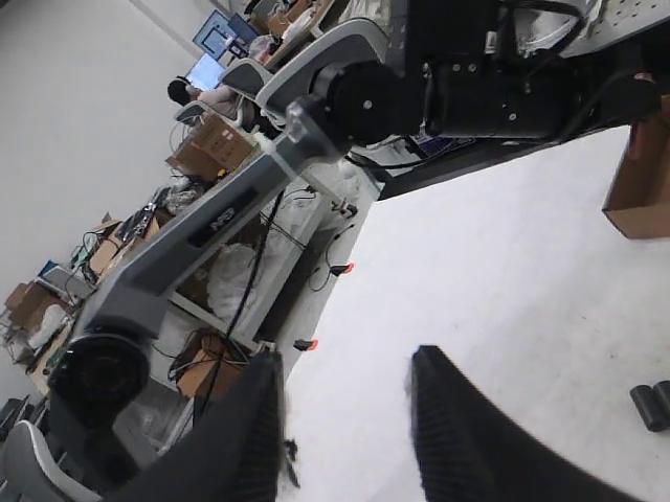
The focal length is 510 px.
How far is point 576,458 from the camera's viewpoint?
0.452 meters

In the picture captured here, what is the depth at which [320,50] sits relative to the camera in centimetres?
136.8

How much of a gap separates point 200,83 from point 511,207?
421.6cm

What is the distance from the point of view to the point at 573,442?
46.1 cm

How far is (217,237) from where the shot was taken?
483 millimetres

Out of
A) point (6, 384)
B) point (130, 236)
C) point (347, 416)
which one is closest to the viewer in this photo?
point (347, 416)

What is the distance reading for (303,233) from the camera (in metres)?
2.995

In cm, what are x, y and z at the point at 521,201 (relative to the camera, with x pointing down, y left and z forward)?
(-3.8, -25.4, 71.7)

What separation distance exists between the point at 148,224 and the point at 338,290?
1975 millimetres

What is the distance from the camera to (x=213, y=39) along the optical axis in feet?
14.799

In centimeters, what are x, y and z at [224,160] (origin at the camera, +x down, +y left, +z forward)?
(-37.9, 63.5, 285.4)

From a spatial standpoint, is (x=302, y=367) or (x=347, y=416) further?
(x=302, y=367)

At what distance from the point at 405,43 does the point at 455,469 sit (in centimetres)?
36.2

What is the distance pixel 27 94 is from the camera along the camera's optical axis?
154.16 inches

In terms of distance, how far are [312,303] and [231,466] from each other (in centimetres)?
269.4

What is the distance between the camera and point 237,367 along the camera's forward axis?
2655 mm

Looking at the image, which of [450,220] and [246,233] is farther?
[246,233]

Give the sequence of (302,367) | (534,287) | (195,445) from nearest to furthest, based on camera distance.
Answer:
1. (195,445)
2. (534,287)
3. (302,367)

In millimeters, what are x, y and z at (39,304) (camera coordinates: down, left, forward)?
(531, 2091, 3617)

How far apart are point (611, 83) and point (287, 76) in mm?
1219

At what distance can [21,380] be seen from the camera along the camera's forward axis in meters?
3.866

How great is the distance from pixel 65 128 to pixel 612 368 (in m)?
4.355

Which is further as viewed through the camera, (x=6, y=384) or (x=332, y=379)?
(x=6, y=384)
